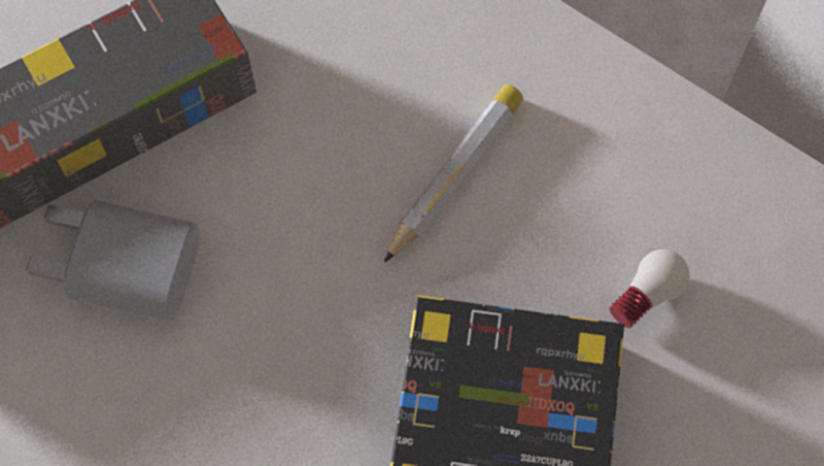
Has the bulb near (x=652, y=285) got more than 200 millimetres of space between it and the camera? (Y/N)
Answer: Y
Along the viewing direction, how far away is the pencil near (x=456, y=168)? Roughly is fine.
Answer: About 593 millimetres from the camera.
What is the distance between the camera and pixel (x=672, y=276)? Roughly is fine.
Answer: Roughly 566 millimetres from the viewpoint.
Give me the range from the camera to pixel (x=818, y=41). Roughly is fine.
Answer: The camera is 683 millimetres from pixel (x=818, y=41).
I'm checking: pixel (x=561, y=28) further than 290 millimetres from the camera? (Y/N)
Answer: Y
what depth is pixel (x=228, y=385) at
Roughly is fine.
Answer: Around 571 millimetres.
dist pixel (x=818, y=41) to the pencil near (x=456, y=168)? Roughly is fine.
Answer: ~201 millimetres
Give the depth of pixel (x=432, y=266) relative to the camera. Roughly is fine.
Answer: That's 588 millimetres.
